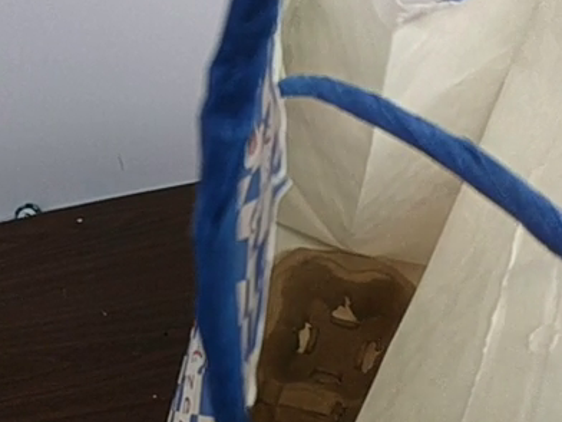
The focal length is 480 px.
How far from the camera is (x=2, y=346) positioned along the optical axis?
0.404 meters

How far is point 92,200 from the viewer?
600mm

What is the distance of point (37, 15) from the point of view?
1.462 ft

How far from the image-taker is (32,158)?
54.3 cm

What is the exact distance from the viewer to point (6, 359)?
0.393 m

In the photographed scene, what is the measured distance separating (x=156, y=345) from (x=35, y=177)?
0.984 ft

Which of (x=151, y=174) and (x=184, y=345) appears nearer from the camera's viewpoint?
(x=184, y=345)

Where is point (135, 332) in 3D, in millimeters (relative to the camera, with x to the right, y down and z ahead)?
(-135, 112, 423)

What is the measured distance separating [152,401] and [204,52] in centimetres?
37.3

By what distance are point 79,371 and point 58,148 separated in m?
0.288

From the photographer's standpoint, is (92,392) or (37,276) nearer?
(92,392)

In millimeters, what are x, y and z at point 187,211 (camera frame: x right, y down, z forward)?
(-109, 0, 556)

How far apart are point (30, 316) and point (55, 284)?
4.6cm

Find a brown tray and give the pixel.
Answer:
(324, 349)

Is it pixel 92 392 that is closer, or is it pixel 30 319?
pixel 92 392

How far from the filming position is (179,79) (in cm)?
53.7

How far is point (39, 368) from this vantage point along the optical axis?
1.269 feet

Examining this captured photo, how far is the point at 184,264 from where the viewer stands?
0.489 meters
